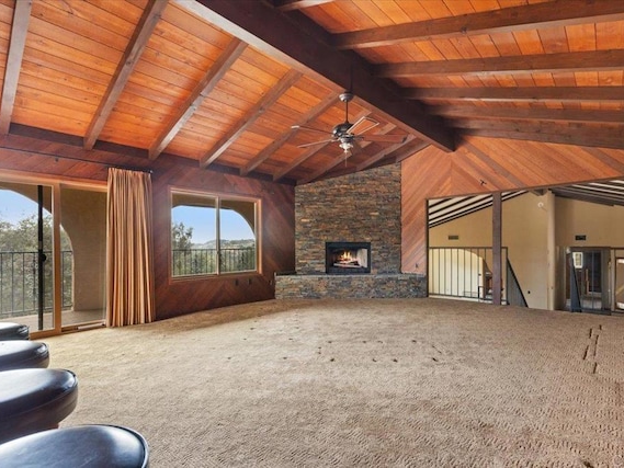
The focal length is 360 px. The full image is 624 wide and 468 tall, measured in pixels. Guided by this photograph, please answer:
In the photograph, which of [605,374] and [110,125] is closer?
[605,374]

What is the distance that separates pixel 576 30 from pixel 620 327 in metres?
3.82

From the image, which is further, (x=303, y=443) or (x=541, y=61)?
(x=541, y=61)

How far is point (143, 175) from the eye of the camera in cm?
542

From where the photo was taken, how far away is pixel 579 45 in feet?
9.85

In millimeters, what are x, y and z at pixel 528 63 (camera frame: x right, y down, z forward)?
(1997, -1580, 3295)

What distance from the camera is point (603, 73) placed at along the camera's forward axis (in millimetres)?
3371

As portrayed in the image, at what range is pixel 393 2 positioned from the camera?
2855 millimetres

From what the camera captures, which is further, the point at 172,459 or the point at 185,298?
the point at 185,298

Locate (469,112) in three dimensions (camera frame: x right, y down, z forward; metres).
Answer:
(2.20, -1.70, 4.98)

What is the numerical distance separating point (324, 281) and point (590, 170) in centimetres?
479

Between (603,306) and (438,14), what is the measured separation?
10726 millimetres

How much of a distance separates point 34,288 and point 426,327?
16.7 ft

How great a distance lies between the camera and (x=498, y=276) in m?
6.49

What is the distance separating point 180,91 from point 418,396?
4.01 metres

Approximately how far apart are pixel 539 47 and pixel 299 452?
12.1 ft

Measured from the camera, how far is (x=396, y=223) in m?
7.52

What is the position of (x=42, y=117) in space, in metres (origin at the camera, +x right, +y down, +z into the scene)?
(-3.10, -1.34, 4.20)

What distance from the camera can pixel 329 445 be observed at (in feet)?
6.50

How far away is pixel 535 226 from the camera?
9833mm

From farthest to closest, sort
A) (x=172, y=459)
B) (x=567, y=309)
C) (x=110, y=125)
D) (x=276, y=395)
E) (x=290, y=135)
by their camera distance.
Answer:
(x=567, y=309) > (x=290, y=135) > (x=110, y=125) > (x=276, y=395) > (x=172, y=459)

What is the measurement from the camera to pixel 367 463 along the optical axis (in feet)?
5.97

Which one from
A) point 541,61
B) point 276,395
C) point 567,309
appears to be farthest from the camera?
point 567,309
